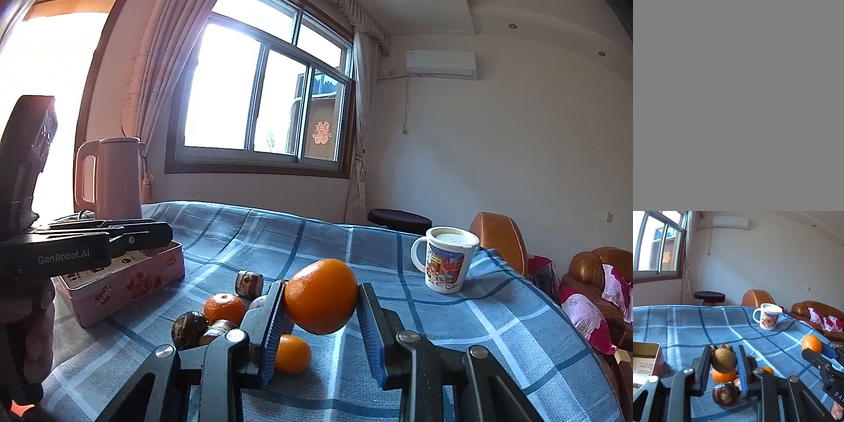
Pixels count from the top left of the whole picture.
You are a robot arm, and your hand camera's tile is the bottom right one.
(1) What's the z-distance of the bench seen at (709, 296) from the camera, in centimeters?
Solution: About 204.2 centimeters from the camera.
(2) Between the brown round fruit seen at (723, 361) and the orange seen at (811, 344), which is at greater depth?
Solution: That's the orange.
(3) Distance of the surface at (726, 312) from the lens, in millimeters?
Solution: The depth is 501 millimeters.
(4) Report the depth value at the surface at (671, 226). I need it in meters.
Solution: The surface at (671, 226) sits about 1.308 meters away.
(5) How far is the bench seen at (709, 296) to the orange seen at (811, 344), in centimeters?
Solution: Somewhere around 203.1 centimeters.
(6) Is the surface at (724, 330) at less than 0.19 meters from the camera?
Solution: no
